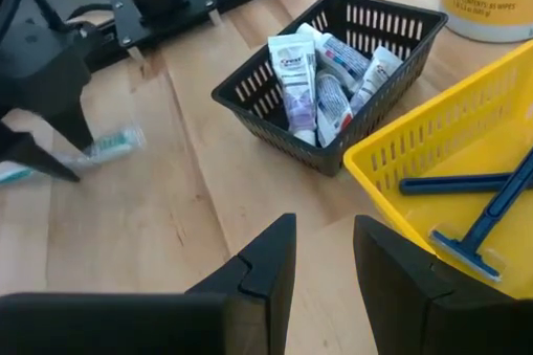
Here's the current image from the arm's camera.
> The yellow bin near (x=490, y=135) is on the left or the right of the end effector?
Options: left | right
right
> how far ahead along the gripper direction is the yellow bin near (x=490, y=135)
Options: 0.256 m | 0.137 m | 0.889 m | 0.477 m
0.137 m
